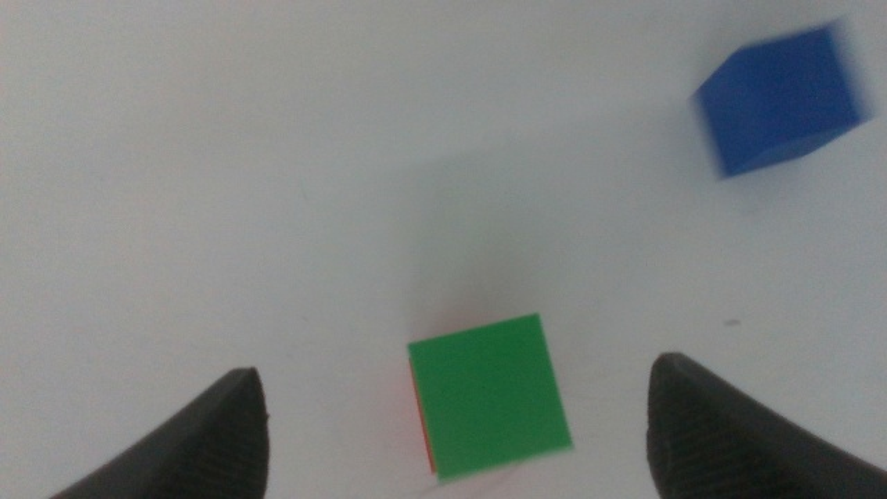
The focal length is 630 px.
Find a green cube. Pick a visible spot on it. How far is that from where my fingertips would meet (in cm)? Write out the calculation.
Where the fingertips would meet: at (464, 413), depth ~ 11.9 cm
Green cube: at (488, 395), depth ~ 20.6 cm
Forward = object depth - fingertip depth = 20.6 - 11.9 = 8.7 cm
Right of the fingertips ~ 1.1 cm
Down from the fingertips ~ 1.7 cm
Straight-line distance = sqrt(forward**2 + right**2 + down**2) = sqrt(8.7**2 + 1.1**2 + 1.7**2) = 8.9 cm
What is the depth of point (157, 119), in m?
0.327
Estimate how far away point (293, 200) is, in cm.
32.1
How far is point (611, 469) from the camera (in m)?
0.303
